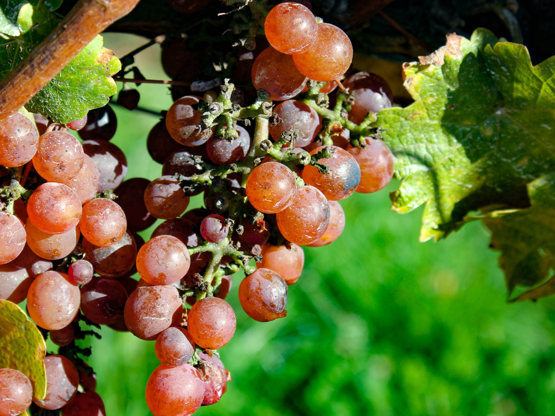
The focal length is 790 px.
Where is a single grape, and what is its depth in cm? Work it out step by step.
Pixel: (304, 216)
Opposite edges: (291, 241), (318, 190)
Span in pixels = √((318 − 291)² + (241 − 190)²) = 58 px
Actual span ≈ 1.5 cm
Distance from the camera = focal length × actual span / span in pixels = 790 × 1.5 / 58 = 20.4 cm
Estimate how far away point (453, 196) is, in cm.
25.3
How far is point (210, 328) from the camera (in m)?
0.201
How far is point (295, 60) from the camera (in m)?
0.204
